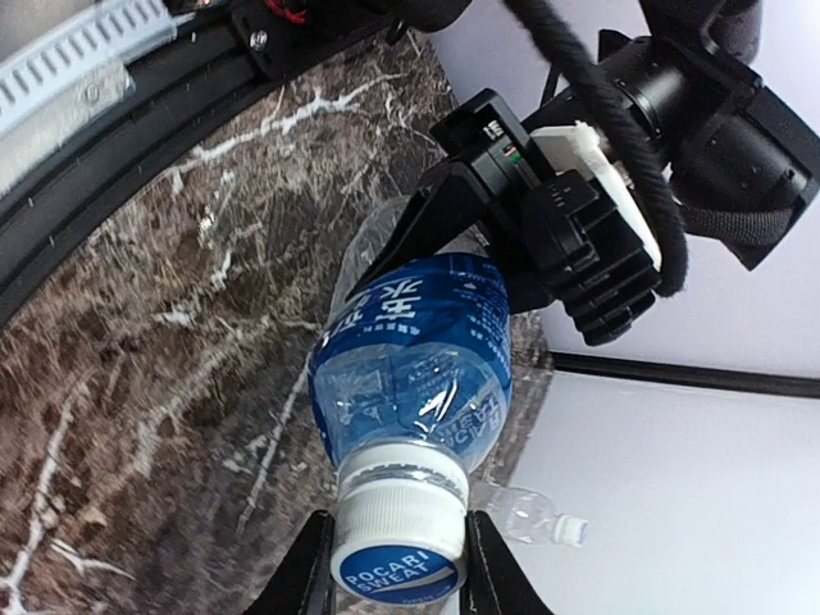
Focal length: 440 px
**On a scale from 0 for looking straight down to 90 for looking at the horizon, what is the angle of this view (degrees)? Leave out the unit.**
52

